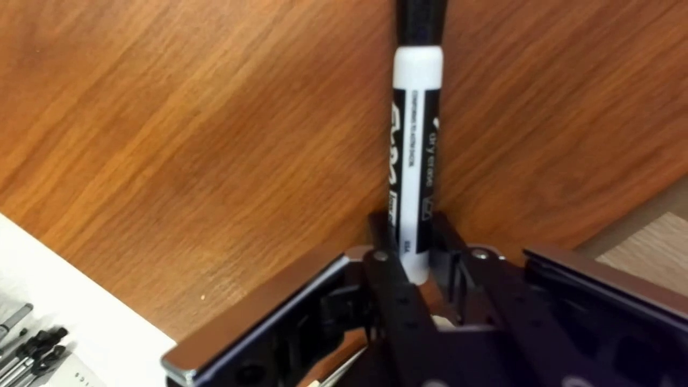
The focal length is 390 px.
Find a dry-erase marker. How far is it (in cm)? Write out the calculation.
Location: (419, 58)
Edges: (390, 139), (436, 142)
Apparent span = √((436 − 390)² + (142 − 139)²) = 46 px
Real span ≈ 1.6 cm
Depth = focal length × real span ÷ apparent span = 390 × 1.6 ÷ 46 = 13.6 cm
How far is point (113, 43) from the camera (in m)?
0.144
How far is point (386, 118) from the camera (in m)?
0.150
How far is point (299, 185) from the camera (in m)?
0.162
